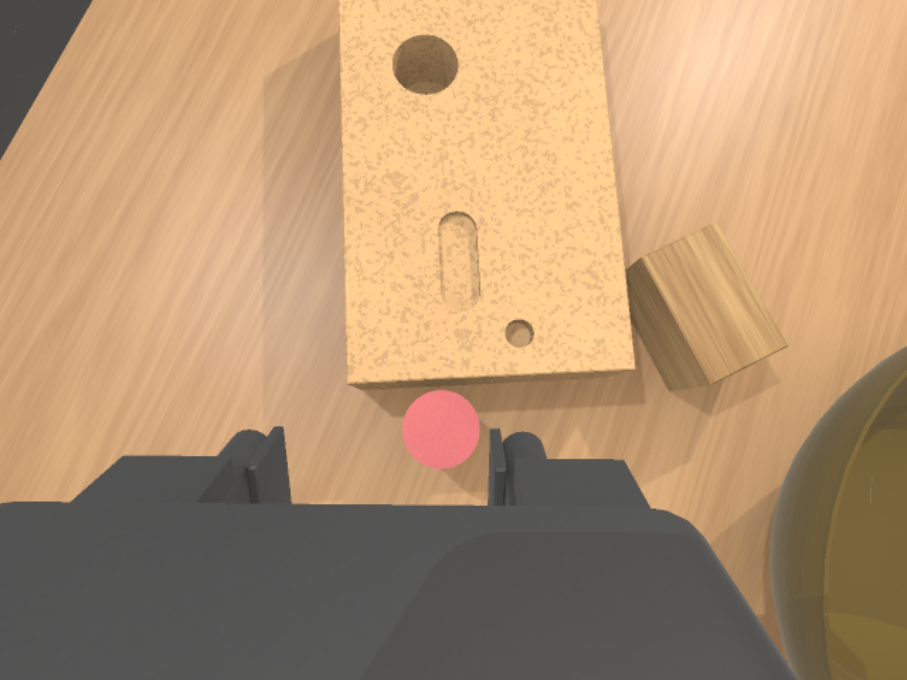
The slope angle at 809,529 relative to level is 82 degrees.
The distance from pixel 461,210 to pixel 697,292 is 9 centimeters.
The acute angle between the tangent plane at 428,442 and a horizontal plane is 0 degrees.
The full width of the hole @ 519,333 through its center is 1 centimeter.
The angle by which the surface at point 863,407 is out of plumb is 8 degrees.
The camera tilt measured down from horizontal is 81 degrees.
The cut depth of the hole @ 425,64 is 3 centimeters.
